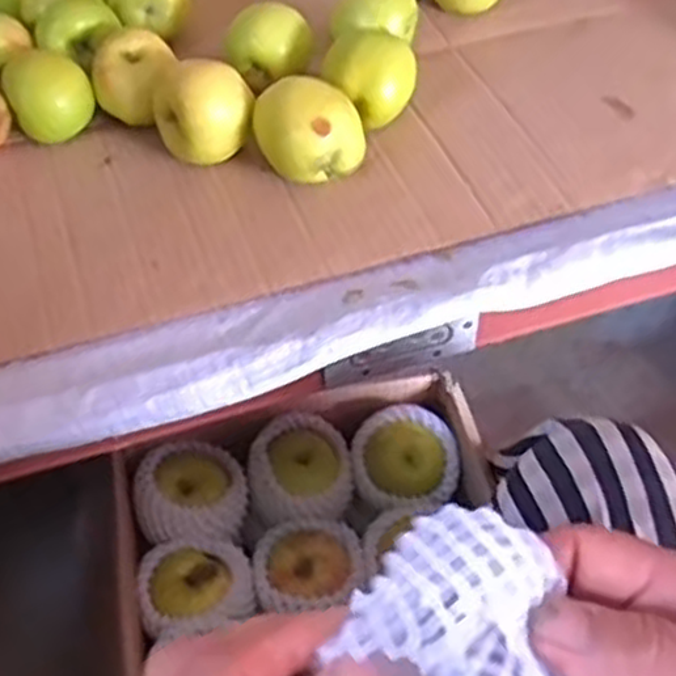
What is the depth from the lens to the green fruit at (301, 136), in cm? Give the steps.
Edge pixels: (251, 129), (364, 129)
True size across the view ≈ 7.4 cm
Apparent size = 364 − 251 = 113 px
Focal length ≈ 920 px
Distance = focal length × true size ÷ apparent size = 920 × 7.4 ÷ 113 = 60.2 cm
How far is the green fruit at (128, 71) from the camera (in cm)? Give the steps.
Edge pixels: (147, 29), (115, 118)
True size across the view ≈ 6.6 cm
Apparent size = √((147 − 115)² + (118 − 29)²) = 95 px
Distance = focal length × true size ÷ apparent size = 920 × 6.6 ÷ 95 = 63.9 cm
